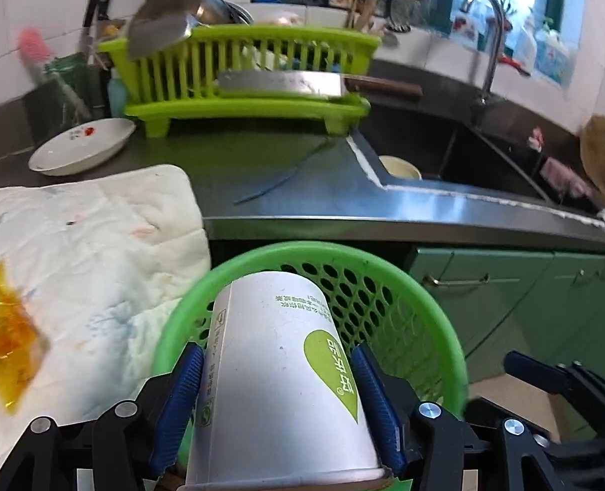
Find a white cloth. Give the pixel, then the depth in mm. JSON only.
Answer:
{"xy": [84, 248], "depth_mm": 229}

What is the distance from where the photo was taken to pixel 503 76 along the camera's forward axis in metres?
0.69

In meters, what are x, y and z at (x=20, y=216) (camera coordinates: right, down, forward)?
(-0.339, -0.045, 0.256)

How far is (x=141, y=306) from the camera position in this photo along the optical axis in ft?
0.80

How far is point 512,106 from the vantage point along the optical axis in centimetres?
71.9

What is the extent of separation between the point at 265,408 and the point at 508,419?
71 millimetres

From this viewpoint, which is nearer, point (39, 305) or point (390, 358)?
point (39, 305)

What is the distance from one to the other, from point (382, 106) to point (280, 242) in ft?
1.80

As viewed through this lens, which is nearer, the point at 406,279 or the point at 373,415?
the point at 373,415

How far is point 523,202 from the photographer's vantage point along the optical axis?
0.43 meters

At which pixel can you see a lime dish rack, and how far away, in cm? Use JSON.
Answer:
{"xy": [247, 106], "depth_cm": 41.4}

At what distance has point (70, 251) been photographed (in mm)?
226

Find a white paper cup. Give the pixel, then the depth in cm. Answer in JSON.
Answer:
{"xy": [274, 388], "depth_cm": 7.9}

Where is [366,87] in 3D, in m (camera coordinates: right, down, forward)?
(0.094, -0.225, 0.392)

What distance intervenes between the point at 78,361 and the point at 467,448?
0.22 m

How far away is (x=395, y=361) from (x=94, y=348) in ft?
1.00

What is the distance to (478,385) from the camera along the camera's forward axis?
887mm

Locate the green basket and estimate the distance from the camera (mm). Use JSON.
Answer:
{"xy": [434, 328], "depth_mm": 275}

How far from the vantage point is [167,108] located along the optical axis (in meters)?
0.40

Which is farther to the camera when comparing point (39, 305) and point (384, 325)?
point (384, 325)

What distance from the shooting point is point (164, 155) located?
0.39m
